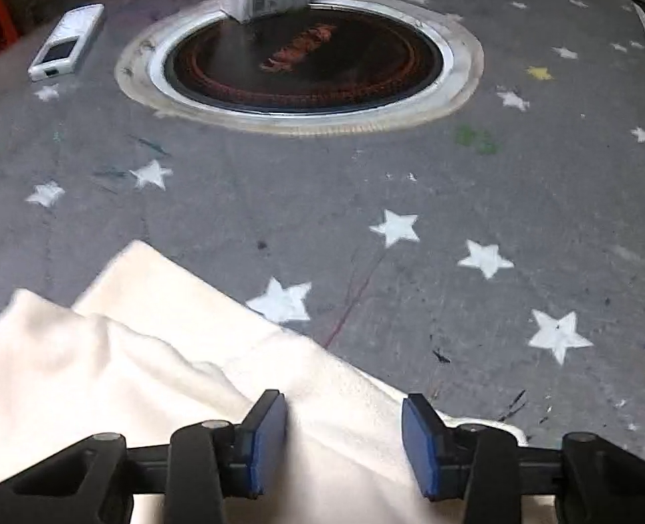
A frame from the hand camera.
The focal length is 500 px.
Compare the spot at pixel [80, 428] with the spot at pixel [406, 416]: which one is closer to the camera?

The spot at pixel [406, 416]

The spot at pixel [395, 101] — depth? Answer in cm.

34.0 centimetres

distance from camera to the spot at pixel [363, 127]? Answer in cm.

31.4 centimetres

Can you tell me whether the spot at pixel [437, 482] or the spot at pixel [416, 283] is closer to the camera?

The spot at pixel [437, 482]

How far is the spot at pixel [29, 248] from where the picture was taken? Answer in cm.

23.8 centimetres

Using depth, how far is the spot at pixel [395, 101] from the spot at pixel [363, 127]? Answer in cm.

4.5 centimetres

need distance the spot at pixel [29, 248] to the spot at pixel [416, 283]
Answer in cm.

20.4 centimetres

